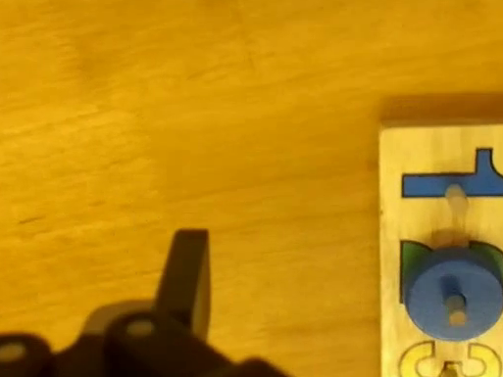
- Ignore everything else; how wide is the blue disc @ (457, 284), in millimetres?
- I'd say 37 millimetres.
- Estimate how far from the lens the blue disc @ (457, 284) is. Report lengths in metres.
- The blue disc @ (457, 284) sits about 0.274 metres away.
